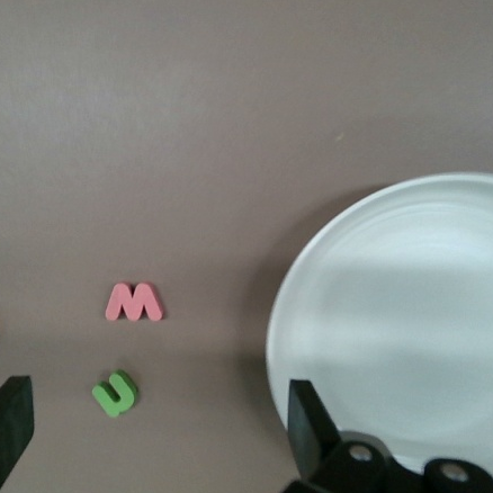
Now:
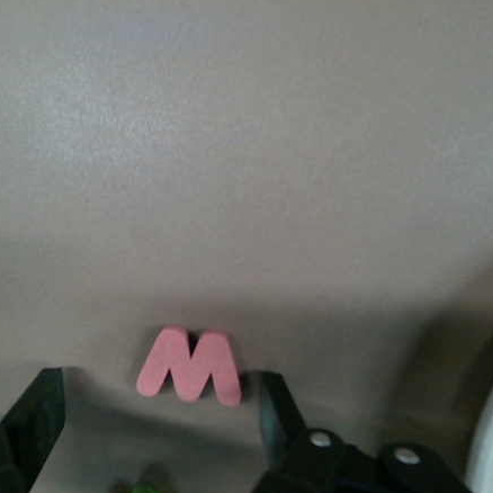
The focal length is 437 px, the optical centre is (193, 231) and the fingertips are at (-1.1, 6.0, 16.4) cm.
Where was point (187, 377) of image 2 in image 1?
[131, 308]
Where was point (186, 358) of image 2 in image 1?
[129, 298]
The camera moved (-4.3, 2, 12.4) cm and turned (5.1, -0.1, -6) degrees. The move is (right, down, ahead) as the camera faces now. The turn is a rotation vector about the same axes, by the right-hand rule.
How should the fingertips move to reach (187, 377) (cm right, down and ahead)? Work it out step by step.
Match in image 1: (131, 308)
Lens distortion: small
Without the rotation = (131, 308) rotated by (-5.1, 0.1, 6) degrees = (121, 342)
Parallax in x = 121 - 187 = -66 px
Pixels from centre = 121 - 193 = -72 px
Depth = (focal length × move right - pixels from centre × move ahead) / parallax = (437 × (-4.3) - (-72) × 12.4) / (-66) = (-1879.1 - (-892.8)) / (-66) = -986.3 / (-66) = 14.9 cm
Right of the camera = (x - centre x) × depth / focal length = (187 - 193) × 14.9 / 437 = -0.2 cm
Down from the camera = (y - centre y) × depth / focal length = (377 - 231) × 14.9 / 437 = 5.0 cm
From the fingertips = (right, down, depth) - fingertips = (-0.2, 5.0, 14.9) - (-1.1, 6.0, 16.4) = (0.9, -1.0, -1.5) cm
If I closed now, would that point be between the fingertips? maybe
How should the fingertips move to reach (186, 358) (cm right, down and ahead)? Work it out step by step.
Match in image 1: (129, 298)
Lens distortion: small
Without the rotation = (129, 298) rotated by (-5.1, 0.1, 6) degrees = (120, 331)
Parallax in x = 120 - 186 = -66 px
Pixels from centre = 120 - 193 = -73 px
Depth = (focal length × move right - pixels from centre × move ahead) / parallax = (437 × (-4.3) - (-73) × 12.4) / (-66) = (-1879.1 - (-905.2)) / (-66) = -973.9 / (-66) = 14.8 cm
Right of the camera = (x - centre x) × depth / focal length = (186 - 193) × 14.8 / 437 = -0.2 cm
Down from the camera = (y - centre y) × depth / focal length = (358 - 231) × 14.8 / 437 = 4.3 cm
From the fingertips = (right, down, depth) - fingertips = (-0.2, 4.3, 14.8) - (-1.1, 6.0, 16.4) = (0.9, -1.7, -1.6) cm
If I closed now, would that point be between the fingertips? no
